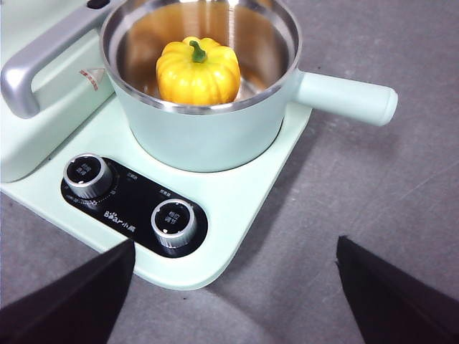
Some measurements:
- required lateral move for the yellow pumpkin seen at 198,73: left
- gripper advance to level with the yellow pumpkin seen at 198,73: 0.19 m
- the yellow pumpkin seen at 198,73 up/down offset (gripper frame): up: 0.05 m
